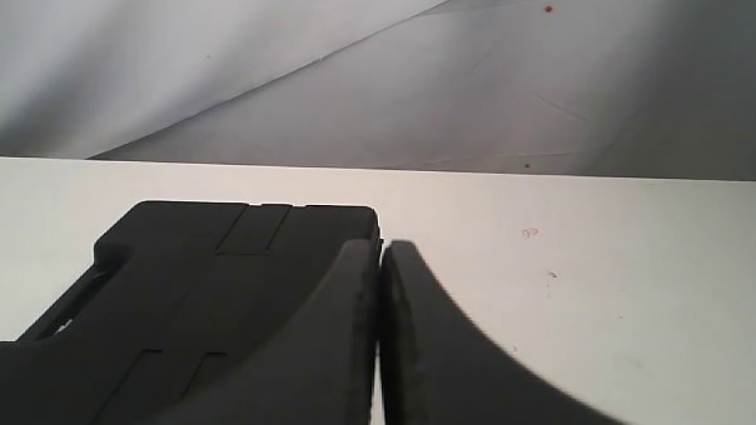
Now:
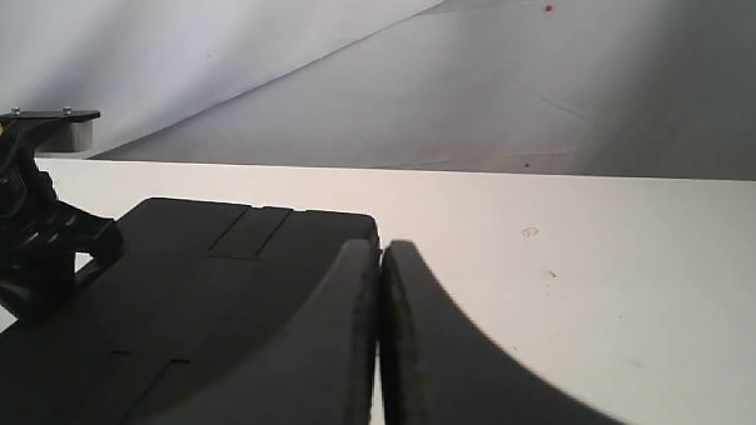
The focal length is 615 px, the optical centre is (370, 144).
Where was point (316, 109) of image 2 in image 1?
[316, 109]
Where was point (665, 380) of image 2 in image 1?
[666, 381]
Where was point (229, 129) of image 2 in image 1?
[229, 129]
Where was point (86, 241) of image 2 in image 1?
moved
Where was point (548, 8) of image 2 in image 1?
[549, 8]
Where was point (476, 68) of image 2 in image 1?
[476, 68]
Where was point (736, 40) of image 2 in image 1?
[737, 41]
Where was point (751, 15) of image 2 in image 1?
[752, 15]
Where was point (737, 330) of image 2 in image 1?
[739, 331]
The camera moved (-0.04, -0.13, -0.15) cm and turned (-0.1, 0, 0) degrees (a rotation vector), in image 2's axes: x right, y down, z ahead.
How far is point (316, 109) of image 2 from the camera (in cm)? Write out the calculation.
Same point in image 1: (316, 109)
Lens distortion: small
Corrected for the turn = (316, 109) rotated by (0.1, 0, 0) degrees = (316, 108)
Disparity in y = 108 - 109 = -1 px, too small to triangulate
Depth ~ 97.0 cm
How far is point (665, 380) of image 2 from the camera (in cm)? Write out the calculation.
Same point in image 1: (666, 381)
Lens distortion: small
Corrected for the turn = (666, 381) rotated by (0.1, 0, 0) degrees = (666, 380)
Disparity in x = 666 - 665 = 1 px, too small to triangulate
Depth ~ 40.5 cm
